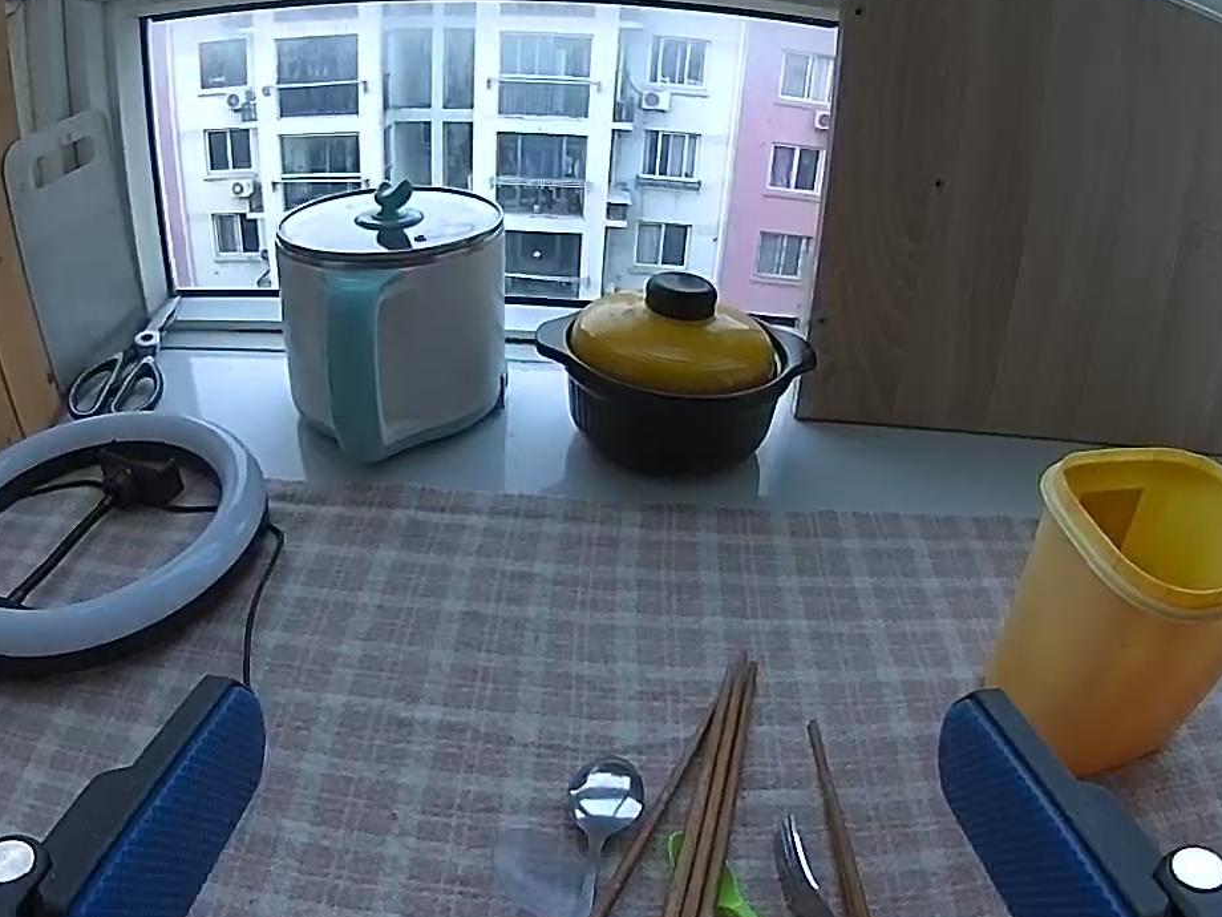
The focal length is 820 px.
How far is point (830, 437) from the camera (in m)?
0.640
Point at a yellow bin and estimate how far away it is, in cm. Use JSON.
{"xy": [1072, 653], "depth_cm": 33.0}
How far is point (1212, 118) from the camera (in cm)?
52.0
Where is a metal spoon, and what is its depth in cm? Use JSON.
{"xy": [607, 803], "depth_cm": 35.0}
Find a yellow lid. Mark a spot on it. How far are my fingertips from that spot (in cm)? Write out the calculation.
Where the fingertips would meet: pixel (590, 672), depth ≈ 13.1 cm
Yellow lid: pixel (667, 335), depth ≈ 54.8 cm
Ahead = object depth − fingertip depth = 54.8 − 13.1 = 41.7 cm
Right of the fingertips ≈ 5.1 cm
Down from the fingertips ≈ -11.8 cm
Distance = √(ahead² + right² + down²) = √(41.7² + 5.1² + (-11.8)²) = 43.6 cm
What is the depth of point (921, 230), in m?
0.587
